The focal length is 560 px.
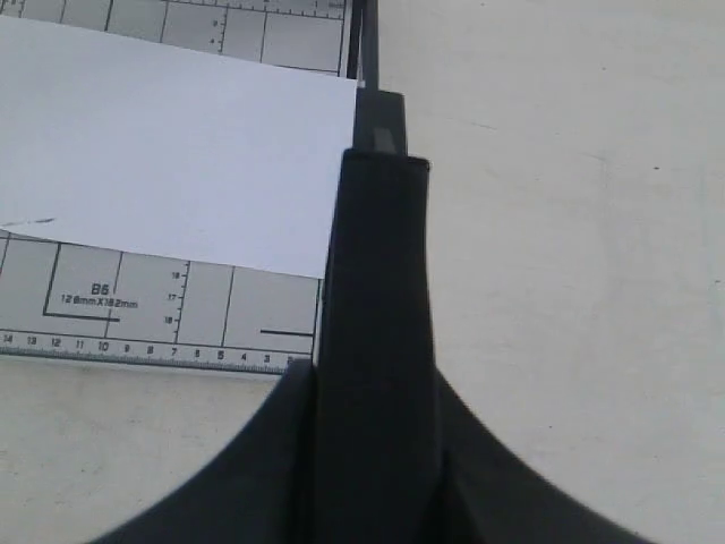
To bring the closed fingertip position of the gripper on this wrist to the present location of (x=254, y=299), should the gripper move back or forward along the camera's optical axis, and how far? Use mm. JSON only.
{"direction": "forward", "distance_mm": 137}

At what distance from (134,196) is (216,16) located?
10.5cm

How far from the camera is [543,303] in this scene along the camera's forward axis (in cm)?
30.4

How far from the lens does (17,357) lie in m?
0.244

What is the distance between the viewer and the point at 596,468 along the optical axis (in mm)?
285

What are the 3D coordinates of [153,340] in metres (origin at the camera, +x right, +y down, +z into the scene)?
(-0.092, 0.041, 0.249)

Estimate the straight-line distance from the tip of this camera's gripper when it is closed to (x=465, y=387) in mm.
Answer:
183

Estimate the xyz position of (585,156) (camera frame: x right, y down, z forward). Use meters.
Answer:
(0.131, -0.053, 0.328)

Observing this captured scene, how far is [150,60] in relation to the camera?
0.934ft

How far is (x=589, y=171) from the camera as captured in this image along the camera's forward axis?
325 millimetres

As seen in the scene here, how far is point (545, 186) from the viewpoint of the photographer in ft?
1.054

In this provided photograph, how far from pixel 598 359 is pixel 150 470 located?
0.234 meters

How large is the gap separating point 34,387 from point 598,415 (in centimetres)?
28.4

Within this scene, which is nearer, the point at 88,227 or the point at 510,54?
the point at 88,227

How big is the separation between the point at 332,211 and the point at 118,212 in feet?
0.328

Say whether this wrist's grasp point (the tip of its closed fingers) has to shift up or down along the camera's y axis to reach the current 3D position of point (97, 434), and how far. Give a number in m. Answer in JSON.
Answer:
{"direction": "down", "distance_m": 0.058}

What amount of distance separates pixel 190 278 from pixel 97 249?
4.4 cm

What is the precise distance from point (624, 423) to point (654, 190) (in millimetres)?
132

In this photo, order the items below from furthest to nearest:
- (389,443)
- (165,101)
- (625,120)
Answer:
(625,120)
(165,101)
(389,443)

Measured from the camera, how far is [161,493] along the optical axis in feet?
0.879

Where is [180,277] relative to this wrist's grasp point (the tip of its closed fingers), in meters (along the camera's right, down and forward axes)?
(-0.082, -0.018, 0.138)

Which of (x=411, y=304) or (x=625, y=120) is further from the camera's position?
(x=625, y=120)

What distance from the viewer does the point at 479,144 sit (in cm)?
32.5

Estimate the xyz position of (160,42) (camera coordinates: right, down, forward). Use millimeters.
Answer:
(-102, -105, 288)

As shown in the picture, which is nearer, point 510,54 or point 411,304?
point 411,304

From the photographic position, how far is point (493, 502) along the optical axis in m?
0.063

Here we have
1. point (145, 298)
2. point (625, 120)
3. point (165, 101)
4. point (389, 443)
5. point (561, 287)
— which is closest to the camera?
point (389, 443)
